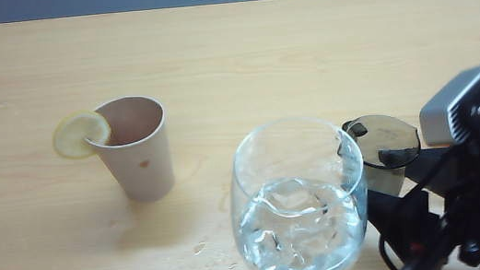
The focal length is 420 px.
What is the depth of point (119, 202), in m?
0.45
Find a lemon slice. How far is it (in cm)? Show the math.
Location: (81, 125)
Opposite edges: (59, 154), (100, 115)
Span in the image = √((100 − 59)² + (154 − 115)²) = 57 px
Real span ≈ 4.9 cm
Depth = focal length × real span ÷ span in the image = 420 × 4.9 ÷ 57 = 36.1 cm
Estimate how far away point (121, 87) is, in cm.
59.3
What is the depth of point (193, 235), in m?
0.42
